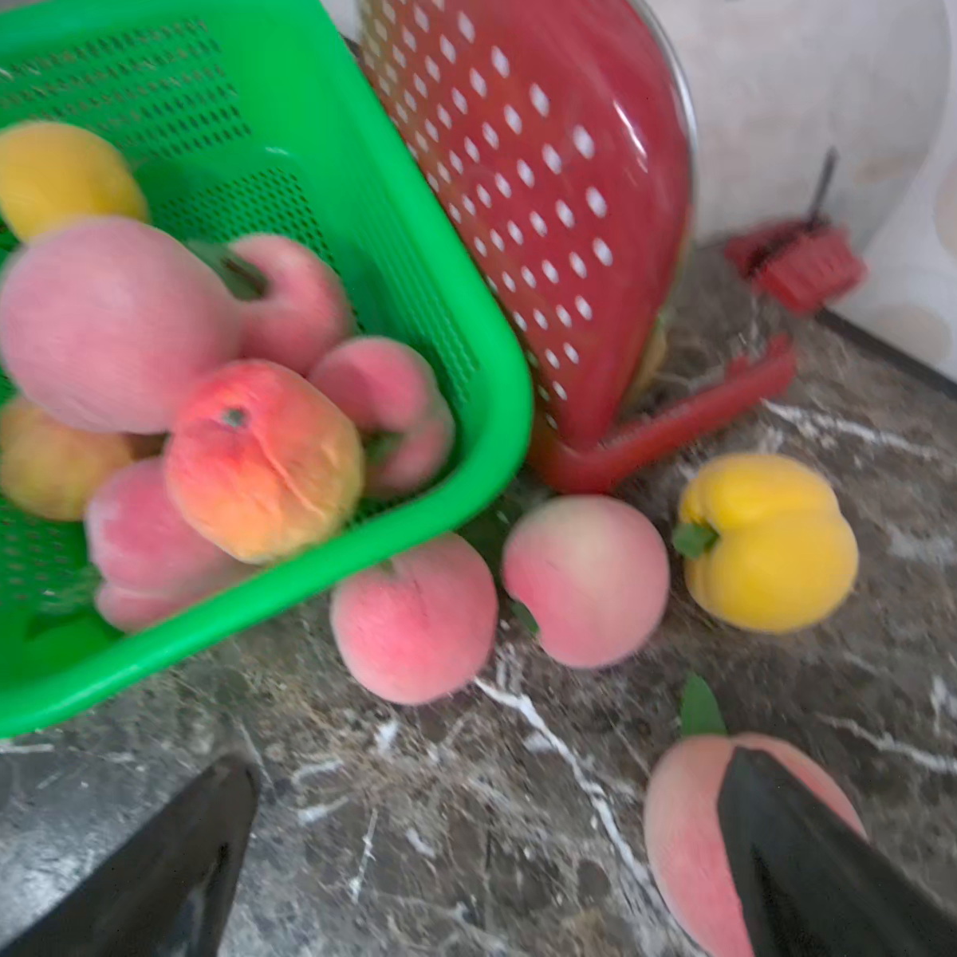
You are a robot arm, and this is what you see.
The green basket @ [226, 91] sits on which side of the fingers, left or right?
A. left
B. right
A. left

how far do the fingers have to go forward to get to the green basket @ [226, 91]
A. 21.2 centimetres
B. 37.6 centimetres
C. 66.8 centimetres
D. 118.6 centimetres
B. 37.6 centimetres

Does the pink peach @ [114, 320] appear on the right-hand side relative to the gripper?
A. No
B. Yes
A. No

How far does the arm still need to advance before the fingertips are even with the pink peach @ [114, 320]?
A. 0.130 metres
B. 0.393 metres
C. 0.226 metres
A. 0.130 metres

